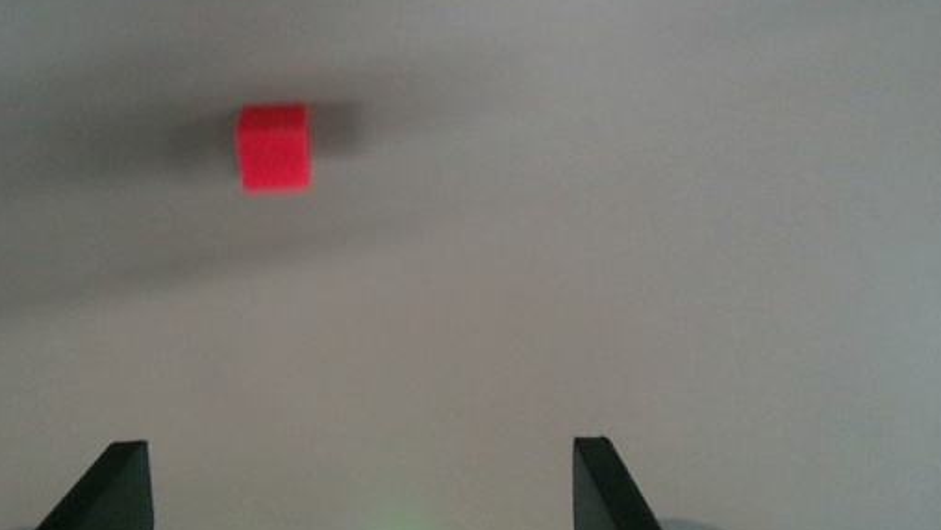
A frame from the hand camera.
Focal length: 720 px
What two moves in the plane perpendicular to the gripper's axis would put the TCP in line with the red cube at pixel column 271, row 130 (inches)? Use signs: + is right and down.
(-2.3, -2.6)

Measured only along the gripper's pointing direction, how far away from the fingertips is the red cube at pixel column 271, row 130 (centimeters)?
21.3

